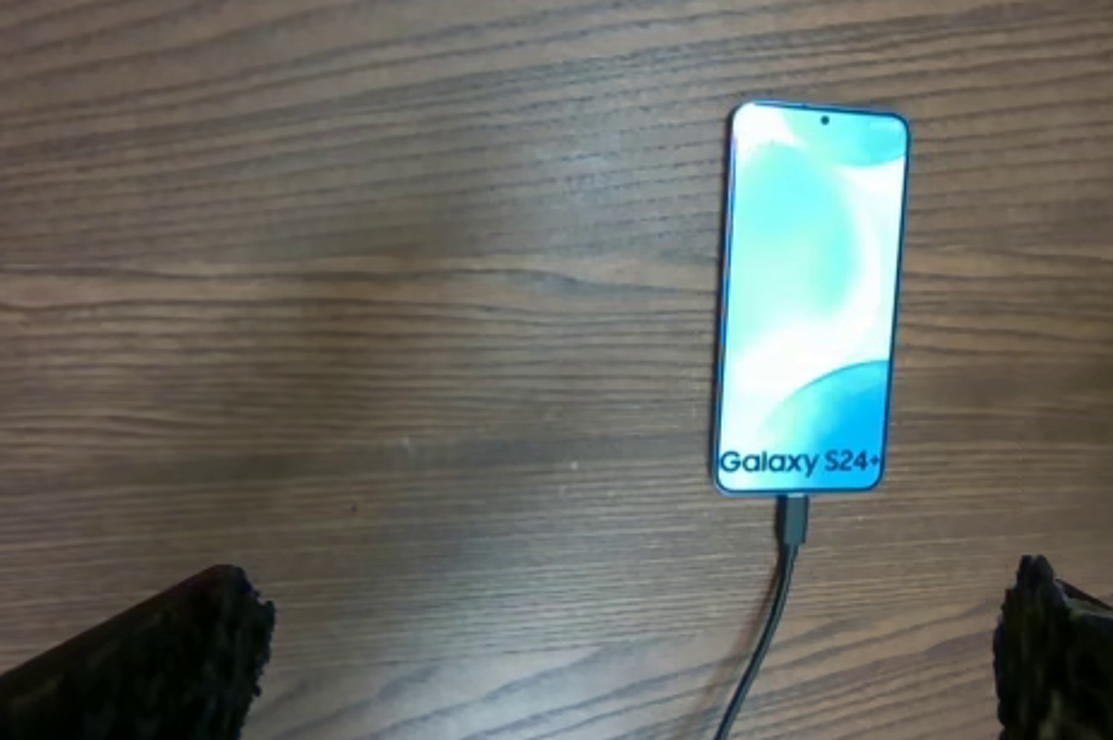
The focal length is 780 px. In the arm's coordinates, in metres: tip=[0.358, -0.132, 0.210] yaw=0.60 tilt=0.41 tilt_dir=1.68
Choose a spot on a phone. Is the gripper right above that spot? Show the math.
Phone: at (818, 154)
Where the gripper would land: (527, 368)
Gap right in the picture ≈ 0.113 m
Gap up in the picture ≈ 0.086 m
Picture right, in the arm's axes = (cos(yaw), sin(yaw)) = (cos(0.60), sin(0.60)) = (0.825, 0.565)
Picture up, in the arm's axes = (-sin(yaw), cos(yaw)) = (-0.565, 0.825)
Move = gap right × picture right + gap up × picture up = 0.113 × (0.825, 0.565) + 0.086 × (-0.565, 0.825) = (0.045, 0.135) m
New position = tip + move = (0.358, -0.132) + (0.045, 0.135) = (0.403, 0.003) m
Length of the move = √(0.045² + 0.135²) = 0.142 m
Lined up (within 0.02 m)? 0.142 ≥ 0.02, so no
